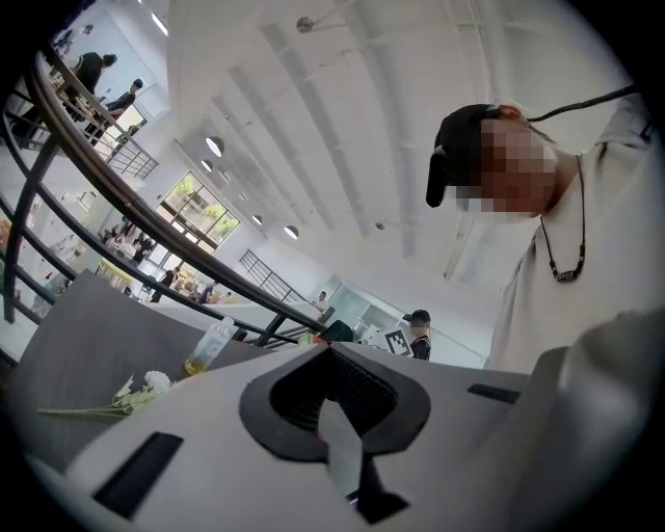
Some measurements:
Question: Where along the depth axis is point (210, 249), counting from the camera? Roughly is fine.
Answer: 635 centimeters

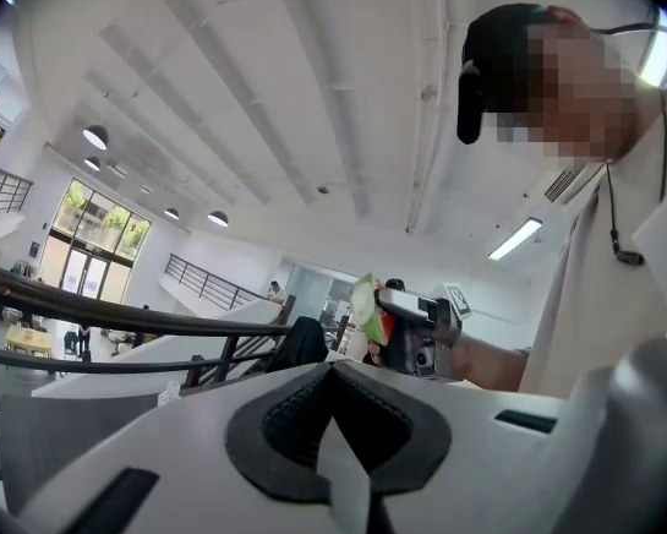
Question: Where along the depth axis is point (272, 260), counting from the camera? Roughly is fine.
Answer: 474 centimeters

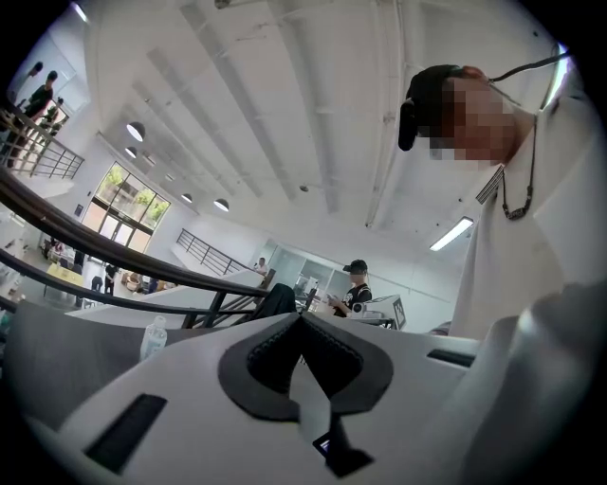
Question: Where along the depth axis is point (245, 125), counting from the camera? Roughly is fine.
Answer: 259 centimeters

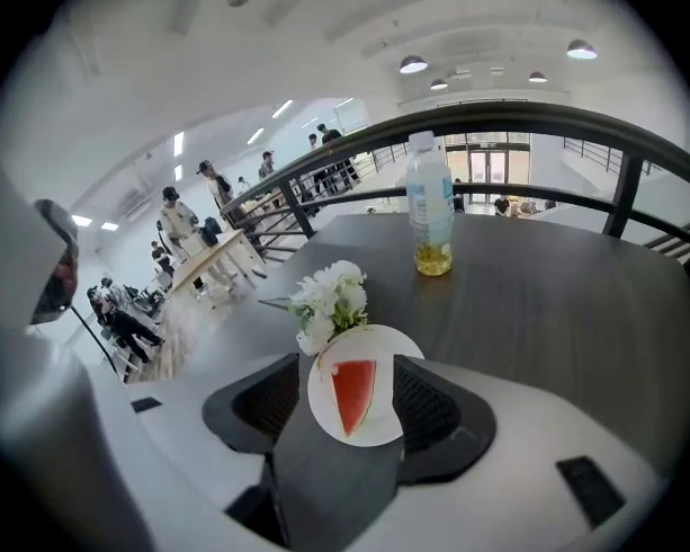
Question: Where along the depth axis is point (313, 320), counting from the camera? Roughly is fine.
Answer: 23 centimeters

